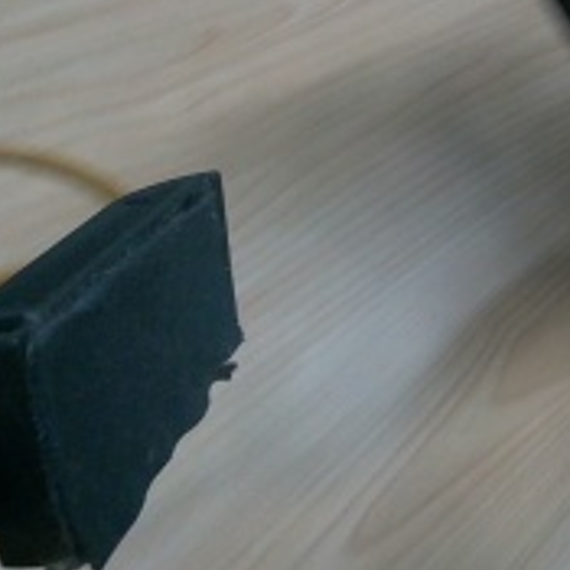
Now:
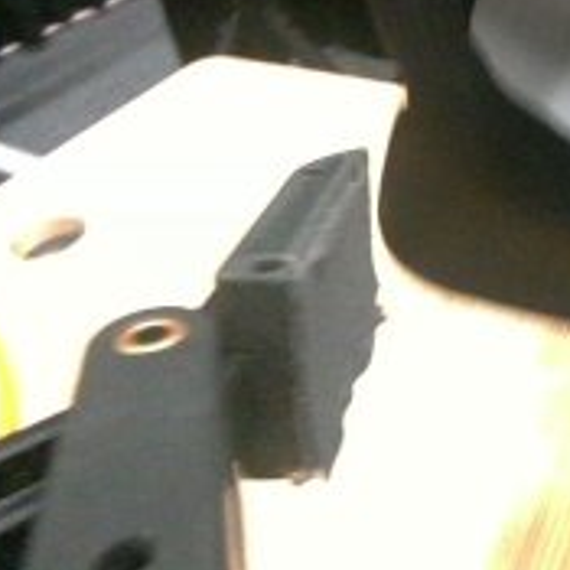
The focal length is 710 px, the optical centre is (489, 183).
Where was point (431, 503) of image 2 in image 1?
[441, 205]
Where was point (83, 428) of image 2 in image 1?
on the gripper
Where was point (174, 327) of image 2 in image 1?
on the gripper
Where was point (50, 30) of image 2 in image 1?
out of view
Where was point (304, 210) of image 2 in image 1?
on the gripper
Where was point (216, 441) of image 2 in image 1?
on the gripper
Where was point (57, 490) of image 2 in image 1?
on the gripper
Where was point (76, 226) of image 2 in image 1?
out of view
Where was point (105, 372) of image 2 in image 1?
on the gripper
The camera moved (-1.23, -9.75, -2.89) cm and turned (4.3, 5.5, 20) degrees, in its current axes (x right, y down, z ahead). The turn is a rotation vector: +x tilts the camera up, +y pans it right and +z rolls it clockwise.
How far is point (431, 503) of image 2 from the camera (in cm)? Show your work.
Same point in image 1: (441, 205)
Lens distortion: small
With the camera's turn undone = (441, 205) rotated by (-4.3, -5.5, -20) degrees = (393, 285)
Parallax in y = 285 - 503 = -218 px
Pixels from centre = 285 - 183 = 102 px
Depth = (focal length * move down - pixels from centre * move ahead) / parallax = (710 * (-9.75) - 102 * (-2.89)) / (-218) = (-6922.5 - (-294.78)) / (-218) = -6627.72 / (-218) = 30.4 cm
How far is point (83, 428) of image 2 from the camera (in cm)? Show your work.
Same point in image 1: it moves with the camera, so can't triangulate
Estimated depth ≈ 5.7 cm
